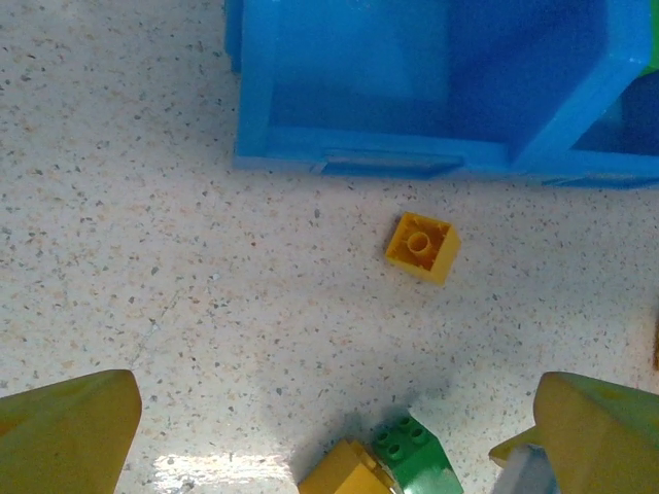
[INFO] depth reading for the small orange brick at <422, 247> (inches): 9.6
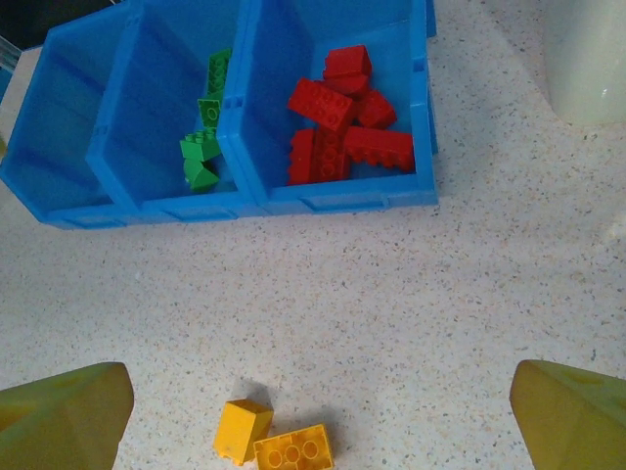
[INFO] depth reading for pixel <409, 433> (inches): 11.5
